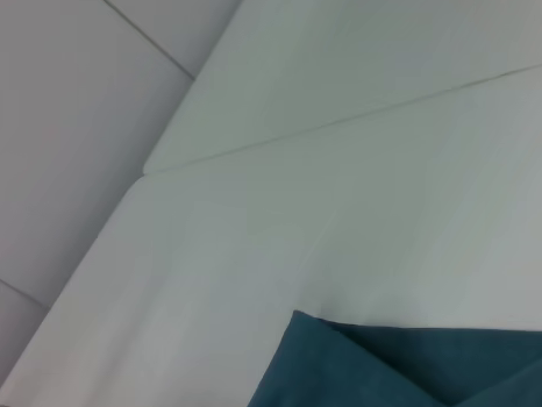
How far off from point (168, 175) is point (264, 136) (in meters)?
0.193

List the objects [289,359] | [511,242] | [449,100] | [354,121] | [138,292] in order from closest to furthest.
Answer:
1. [511,242]
2. [289,359]
3. [449,100]
4. [354,121]
5. [138,292]

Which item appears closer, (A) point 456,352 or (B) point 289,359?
(A) point 456,352

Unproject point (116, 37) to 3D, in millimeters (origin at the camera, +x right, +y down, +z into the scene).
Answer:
(-219, -236, 1008)

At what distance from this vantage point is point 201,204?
0.756 meters

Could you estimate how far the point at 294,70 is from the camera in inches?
31.14

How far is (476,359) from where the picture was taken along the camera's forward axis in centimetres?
35.8

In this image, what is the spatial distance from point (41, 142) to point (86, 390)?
39.5cm

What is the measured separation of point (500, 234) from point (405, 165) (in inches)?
4.97

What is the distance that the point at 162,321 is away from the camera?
2.158 feet

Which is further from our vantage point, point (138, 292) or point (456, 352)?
point (138, 292)

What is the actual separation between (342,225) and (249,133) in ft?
0.885

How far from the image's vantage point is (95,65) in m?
0.991

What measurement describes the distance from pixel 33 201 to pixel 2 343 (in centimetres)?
18.6

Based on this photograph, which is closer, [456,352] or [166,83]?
[456,352]

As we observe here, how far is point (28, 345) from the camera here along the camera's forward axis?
0.876 meters

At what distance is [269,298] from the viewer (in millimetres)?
550

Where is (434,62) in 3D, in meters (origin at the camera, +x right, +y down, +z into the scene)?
(0.136, -0.118, 0.584)

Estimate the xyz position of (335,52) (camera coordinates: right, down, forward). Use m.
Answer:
(0.068, -0.159, 0.740)

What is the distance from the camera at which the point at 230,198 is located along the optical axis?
71.2 cm

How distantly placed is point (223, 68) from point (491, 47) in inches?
20.10

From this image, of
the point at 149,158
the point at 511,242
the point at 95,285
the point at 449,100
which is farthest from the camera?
the point at 149,158

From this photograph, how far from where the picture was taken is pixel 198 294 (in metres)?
0.638
